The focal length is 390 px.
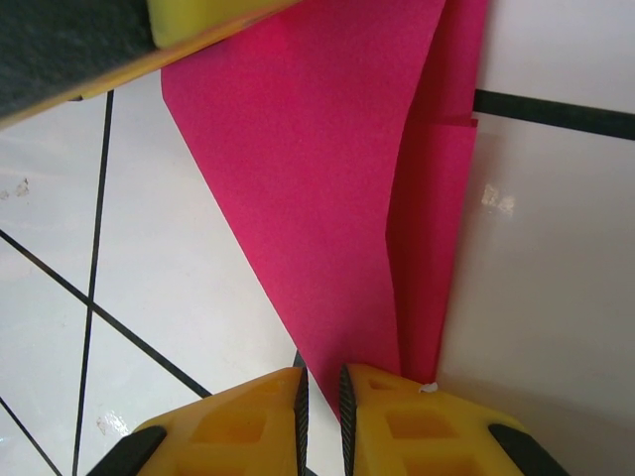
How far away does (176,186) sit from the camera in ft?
0.401

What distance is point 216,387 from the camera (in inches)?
4.78

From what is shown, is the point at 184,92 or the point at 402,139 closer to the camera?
the point at 402,139

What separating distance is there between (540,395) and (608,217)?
0.114 ft

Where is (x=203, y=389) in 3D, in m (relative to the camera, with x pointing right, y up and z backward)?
(-0.036, -0.047, -0.125)

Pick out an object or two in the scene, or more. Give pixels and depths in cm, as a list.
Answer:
- paper plane [348,187]: 8.7 cm
- pink paper [327,178]: 8.9 cm

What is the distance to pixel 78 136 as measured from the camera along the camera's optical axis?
0.150m

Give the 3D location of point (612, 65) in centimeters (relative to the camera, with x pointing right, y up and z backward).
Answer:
(4.7, 2.8, -6.2)

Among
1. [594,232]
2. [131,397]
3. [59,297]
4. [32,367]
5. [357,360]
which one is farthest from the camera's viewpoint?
[32,367]

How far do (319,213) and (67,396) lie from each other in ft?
0.530

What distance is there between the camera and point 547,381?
0.237ft

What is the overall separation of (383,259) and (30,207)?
175 millimetres

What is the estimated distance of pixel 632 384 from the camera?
0.065m

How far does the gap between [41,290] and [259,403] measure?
0.161 m

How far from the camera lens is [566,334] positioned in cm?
7.0

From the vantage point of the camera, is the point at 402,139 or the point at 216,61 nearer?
the point at 402,139

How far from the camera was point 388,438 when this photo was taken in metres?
0.060

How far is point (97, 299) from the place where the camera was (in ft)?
0.507
